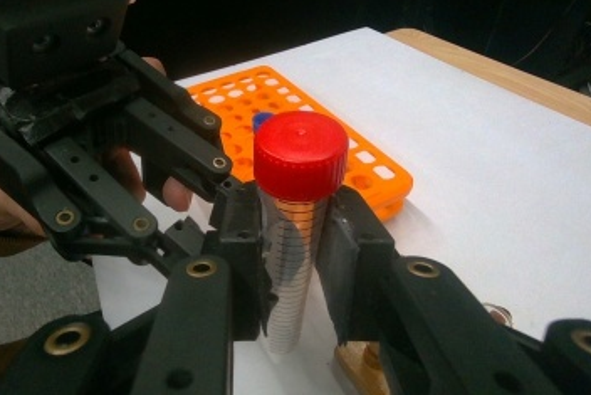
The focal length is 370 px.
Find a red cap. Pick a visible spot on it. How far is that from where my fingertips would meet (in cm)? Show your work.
Where the fingertips would meet: at (283, 220), depth ≈ 11.2 cm
Red cap: at (301, 147), depth ≈ 6.6 cm
Ahead = object depth − fingertip depth = 6.6 − 11.2 = -4.6 cm
Right of the fingertips ≈ 0.0 cm
Down from the fingertips ≈ -1.7 cm
Total distance = √(ahead² + right² + down²) = √((-4.6)² + 0.0² + (-1.7)²) = 4.9 cm
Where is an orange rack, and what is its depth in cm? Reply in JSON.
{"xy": [254, 91], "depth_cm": 39.3}
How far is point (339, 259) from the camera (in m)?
0.079
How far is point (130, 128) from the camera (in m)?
0.150
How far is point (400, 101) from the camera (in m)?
0.439
